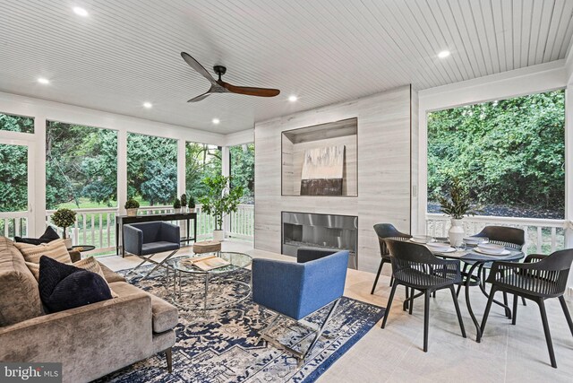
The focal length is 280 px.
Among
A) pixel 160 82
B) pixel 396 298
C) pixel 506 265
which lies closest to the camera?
pixel 506 265

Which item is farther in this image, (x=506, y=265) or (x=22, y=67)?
(x=22, y=67)

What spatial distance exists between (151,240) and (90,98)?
8.30ft

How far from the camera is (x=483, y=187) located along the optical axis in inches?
159

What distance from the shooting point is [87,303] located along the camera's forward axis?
1.62m

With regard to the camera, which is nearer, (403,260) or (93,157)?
(403,260)

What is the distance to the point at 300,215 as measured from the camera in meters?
5.21

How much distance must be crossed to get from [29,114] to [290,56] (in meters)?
4.44

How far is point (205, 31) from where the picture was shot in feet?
8.61

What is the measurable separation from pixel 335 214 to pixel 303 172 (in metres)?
1.14

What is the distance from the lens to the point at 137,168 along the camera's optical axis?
6102 millimetres

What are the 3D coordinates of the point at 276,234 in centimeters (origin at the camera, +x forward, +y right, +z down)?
(560, -21, 87)

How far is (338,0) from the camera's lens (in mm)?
2227

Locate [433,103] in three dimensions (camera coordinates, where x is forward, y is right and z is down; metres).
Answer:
(4.08, 2.18, -1.30)

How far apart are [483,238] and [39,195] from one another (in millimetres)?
6532

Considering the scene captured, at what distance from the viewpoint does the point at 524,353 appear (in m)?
2.14

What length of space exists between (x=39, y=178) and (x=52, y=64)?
2.25m

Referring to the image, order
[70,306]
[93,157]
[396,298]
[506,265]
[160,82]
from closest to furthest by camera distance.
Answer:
[70,306], [506,265], [396,298], [160,82], [93,157]

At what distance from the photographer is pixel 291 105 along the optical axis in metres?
4.88

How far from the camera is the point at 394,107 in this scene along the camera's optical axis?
4066 millimetres

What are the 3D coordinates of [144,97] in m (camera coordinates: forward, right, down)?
(4.45, -2.29, -1.52)

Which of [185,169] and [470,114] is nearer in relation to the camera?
[470,114]

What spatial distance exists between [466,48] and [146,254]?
4.74 meters
